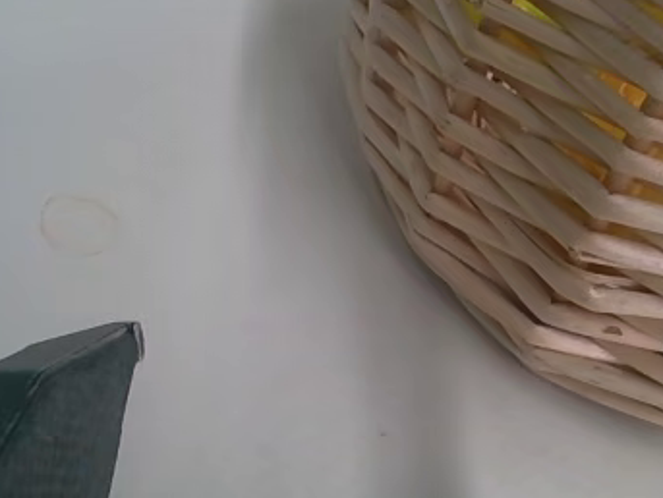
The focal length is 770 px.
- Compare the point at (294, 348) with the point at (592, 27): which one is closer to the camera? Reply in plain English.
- For the point at (294, 348) versus the point at (592, 27), closer to the camera is the point at (592, 27).
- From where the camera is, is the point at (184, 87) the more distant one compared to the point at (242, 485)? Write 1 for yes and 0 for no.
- 1
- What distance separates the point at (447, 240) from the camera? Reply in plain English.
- Along the camera's viewing axis, the point at (447, 240) is 6.6 inches out.
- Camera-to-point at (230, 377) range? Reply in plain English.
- Relative to the camera, the point at (230, 377) sits at a depth of 5.9 inches.
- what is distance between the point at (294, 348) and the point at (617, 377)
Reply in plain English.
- distance from the point at (294, 348) to the point at (617, 377) is roughly 2.5 inches
